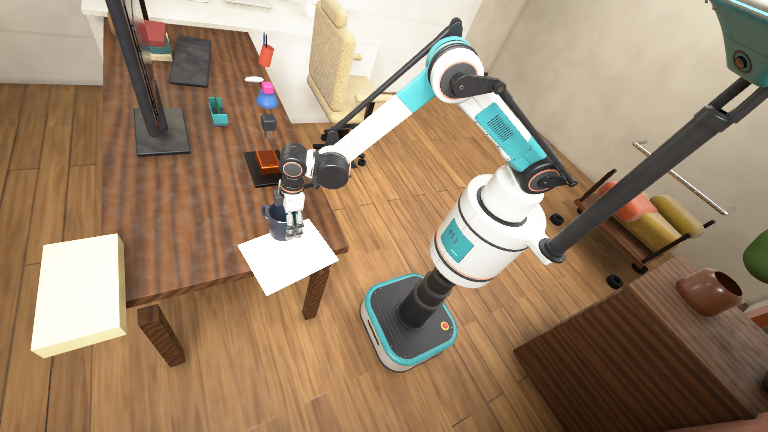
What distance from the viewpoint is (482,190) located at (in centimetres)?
102.9

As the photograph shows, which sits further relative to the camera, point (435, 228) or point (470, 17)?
point (470, 17)

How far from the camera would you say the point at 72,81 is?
91.67 inches

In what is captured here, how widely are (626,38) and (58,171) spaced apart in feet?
16.29

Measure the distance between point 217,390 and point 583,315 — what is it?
5.831 ft

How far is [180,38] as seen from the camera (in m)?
1.76

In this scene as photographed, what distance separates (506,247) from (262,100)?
137.2 cm

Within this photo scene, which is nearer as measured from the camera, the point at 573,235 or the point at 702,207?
the point at 573,235

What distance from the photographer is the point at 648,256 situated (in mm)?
2406

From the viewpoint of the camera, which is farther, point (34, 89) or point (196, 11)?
point (34, 89)

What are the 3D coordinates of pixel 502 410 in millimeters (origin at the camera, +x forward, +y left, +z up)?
(1730, -659, -1082)

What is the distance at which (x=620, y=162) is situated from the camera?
3.49m

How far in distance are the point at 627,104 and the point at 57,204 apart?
15.958ft

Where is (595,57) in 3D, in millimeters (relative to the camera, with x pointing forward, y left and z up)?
(3522, -2395, 1795)

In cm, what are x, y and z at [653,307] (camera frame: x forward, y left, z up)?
(129.2, -112.0, -38.0)

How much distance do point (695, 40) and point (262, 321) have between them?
426.2cm

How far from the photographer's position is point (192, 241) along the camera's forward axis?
104.5cm

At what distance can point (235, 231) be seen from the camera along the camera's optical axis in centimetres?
111.5

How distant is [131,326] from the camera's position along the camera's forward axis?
58.23 inches

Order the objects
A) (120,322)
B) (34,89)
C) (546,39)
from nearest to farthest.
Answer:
(120,322) → (34,89) → (546,39)

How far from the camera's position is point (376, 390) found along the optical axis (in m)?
1.61

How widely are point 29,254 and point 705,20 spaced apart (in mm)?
5142

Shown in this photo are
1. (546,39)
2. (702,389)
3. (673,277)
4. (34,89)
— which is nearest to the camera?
(702,389)
